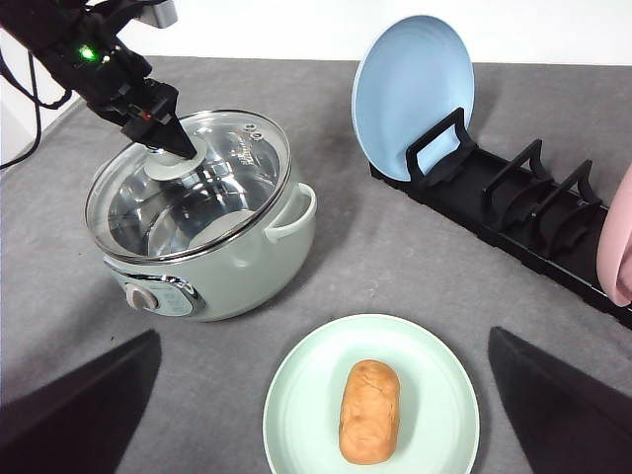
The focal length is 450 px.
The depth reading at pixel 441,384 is 435 mm.
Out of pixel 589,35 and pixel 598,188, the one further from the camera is pixel 589,35.
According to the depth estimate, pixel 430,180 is 590 mm from the camera.
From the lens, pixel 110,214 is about 518 mm away.
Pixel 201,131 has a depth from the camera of 565 mm.
